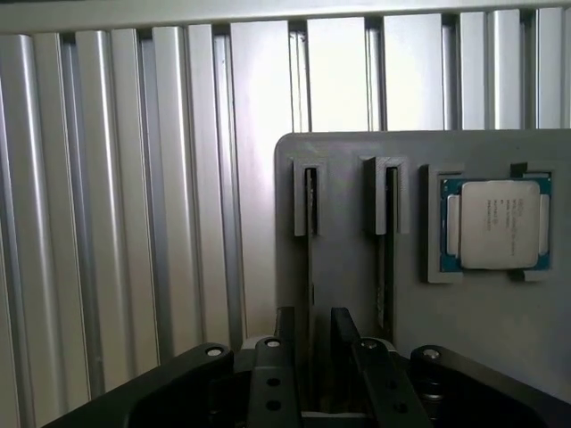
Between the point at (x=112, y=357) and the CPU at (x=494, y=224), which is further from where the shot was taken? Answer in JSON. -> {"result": "point at (x=112, y=357)"}
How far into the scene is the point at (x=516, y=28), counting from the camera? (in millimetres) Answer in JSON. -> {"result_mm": 182}
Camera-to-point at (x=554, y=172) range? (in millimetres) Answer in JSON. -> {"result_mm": 168}
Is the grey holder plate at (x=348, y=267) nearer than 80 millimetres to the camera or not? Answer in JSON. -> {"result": false}
